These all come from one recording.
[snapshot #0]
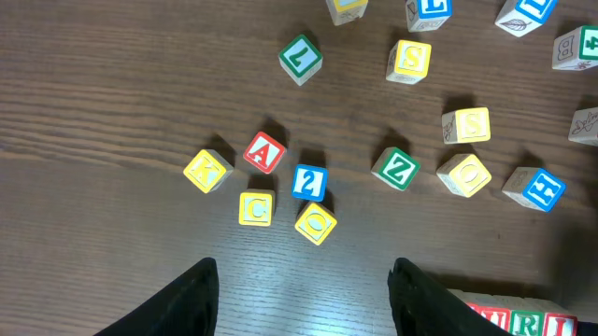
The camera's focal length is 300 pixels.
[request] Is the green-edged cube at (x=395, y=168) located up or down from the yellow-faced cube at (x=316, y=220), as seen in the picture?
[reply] up
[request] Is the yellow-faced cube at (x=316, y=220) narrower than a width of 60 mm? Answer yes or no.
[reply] yes
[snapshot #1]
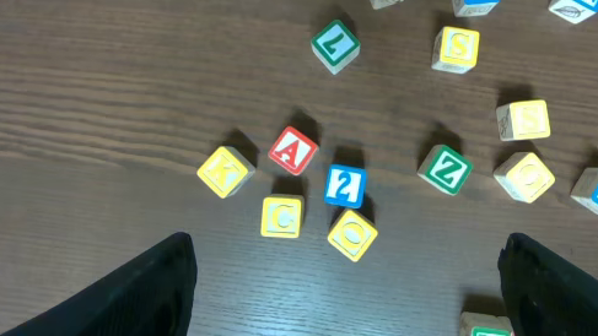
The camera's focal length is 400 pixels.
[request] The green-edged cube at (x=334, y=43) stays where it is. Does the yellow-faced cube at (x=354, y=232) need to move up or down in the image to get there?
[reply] up
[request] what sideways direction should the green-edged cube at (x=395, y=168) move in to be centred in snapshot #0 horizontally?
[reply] left
